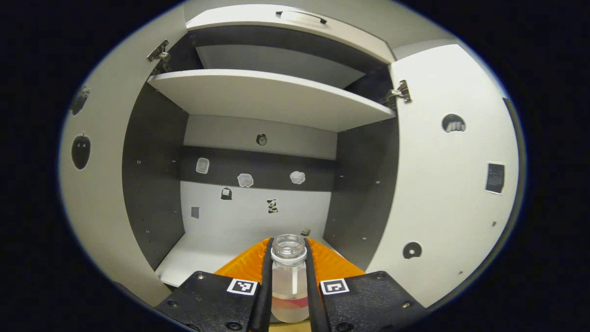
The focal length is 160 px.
[request] Does pixel 350,224 lie beyond 27 centimetres of the camera? Answer yes or no.
[reply] yes
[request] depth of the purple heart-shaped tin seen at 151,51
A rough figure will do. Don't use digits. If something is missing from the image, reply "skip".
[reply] skip
[request] Find the back wall and give the pixel. If something is missing from the image, reply "skip".
[reply] 250,207
[request] Find the real distance, not the image one, between pixel 255,145 and pixel 261,132. A rough figure will do. Don't use digits.
[reply] four centimetres
